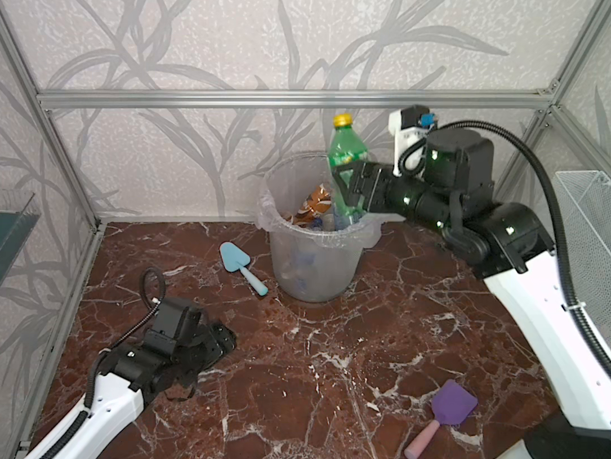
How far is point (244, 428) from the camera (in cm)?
85.7
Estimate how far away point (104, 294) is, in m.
1.077
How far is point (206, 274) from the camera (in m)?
1.118
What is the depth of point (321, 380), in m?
0.925
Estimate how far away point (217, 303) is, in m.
1.061
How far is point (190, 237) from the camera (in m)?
1.210
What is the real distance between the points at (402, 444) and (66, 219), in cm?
101.4
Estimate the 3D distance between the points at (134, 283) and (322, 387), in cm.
55.6
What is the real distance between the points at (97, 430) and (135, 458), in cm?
39.9
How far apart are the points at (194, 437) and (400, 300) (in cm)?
59.2
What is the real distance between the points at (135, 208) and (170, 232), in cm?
14.3
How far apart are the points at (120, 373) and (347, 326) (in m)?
0.611
